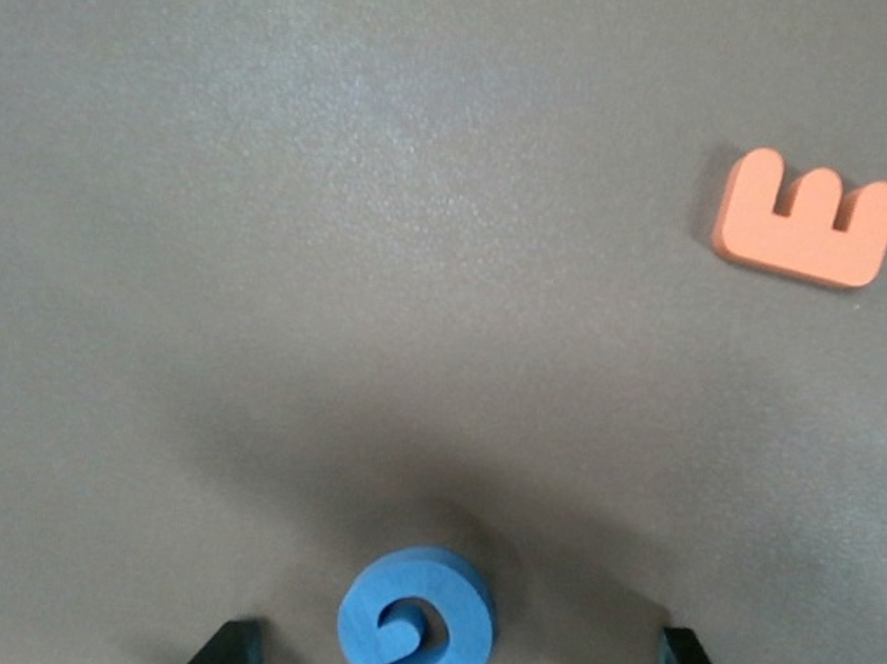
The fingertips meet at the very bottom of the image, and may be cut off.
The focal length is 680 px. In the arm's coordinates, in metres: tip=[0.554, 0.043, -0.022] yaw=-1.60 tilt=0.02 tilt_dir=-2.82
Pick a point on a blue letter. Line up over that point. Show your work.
Blue letter: at (414, 624)
Going straight down, the gripper lands at: (460, 658)
Gap right in the picture ≈ -0.008 m
Gap up in the picture ≈ 0.019 m
Picture right, in the arm's axes = (cos(yaw), sin(yaw)) = (cos(-1.60), sin(-1.60)) = (-0.029, -1.000)
Picture up, in the arm's axes = (-sin(yaw), cos(yaw)) = (1.000, -0.029)
Move = gap right × picture right + gap up × picture up = -0.008 × (-0.029, -1.000) + 0.019 × (1.000, -0.029) = (0.019, 0.007) m
Goal = tip + move = (0.554, 0.043) + (0.019, 0.007) = (0.573, 0.050) m
Length of the move = √(0.019² + 0.007²) = 0.02025 m
Lined up already (within 0.02 m)? 0.02025 ≥ 0.02, so no
